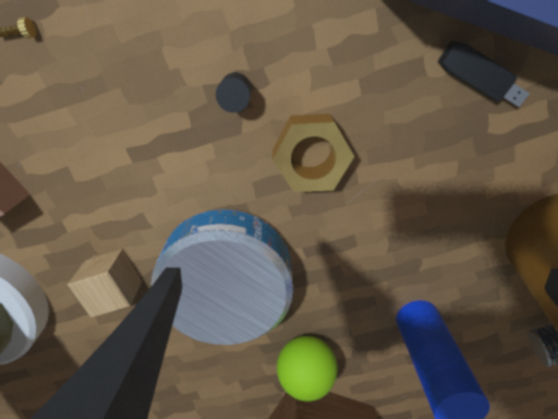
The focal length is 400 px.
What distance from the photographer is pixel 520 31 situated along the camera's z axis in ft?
0.583

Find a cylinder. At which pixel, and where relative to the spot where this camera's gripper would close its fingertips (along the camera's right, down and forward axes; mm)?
[440,363], offset (73, 73, 131)

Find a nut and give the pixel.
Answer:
(322,171)

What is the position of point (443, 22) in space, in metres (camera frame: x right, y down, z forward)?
(0.085, -0.097, 0.207)

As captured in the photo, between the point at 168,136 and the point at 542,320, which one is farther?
the point at 542,320

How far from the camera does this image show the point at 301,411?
11.67 inches

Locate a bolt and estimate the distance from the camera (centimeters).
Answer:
(20, 28), 19.7 centimeters

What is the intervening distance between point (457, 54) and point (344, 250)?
13.2 cm

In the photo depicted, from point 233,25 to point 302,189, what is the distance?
93mm

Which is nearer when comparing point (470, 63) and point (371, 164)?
point (470, 63)

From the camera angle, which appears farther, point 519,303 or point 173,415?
point 173,415

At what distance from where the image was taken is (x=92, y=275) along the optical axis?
24.2cm

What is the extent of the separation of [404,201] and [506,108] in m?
0.076

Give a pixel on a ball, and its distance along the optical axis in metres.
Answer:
[306, 368], 0.264 metres

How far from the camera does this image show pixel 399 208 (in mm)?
254

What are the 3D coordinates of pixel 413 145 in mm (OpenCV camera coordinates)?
(79, -38, 236)

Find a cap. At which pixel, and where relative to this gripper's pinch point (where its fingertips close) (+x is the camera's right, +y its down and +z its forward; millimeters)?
(233, 92), offset (-45, -76, 94)

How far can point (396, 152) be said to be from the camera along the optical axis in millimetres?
238

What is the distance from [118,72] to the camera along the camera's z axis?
0.215m

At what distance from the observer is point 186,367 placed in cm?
31.2

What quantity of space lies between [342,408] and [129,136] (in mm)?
256

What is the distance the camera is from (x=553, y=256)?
8.51 inches

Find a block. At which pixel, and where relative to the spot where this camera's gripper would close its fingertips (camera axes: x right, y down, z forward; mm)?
[106,284], offset (-127, 27, 137)
